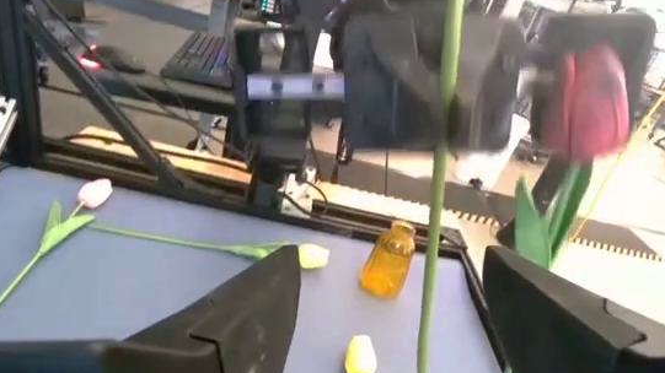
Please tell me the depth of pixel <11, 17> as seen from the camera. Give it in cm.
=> 52.3cm
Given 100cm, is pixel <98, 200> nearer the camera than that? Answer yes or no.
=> Yes
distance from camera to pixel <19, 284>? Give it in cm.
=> 44.8cm
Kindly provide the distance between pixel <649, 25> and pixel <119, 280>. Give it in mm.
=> 540mm
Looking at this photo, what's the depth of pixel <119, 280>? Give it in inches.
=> 19.2in
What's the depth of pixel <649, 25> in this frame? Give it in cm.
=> 16.0cm
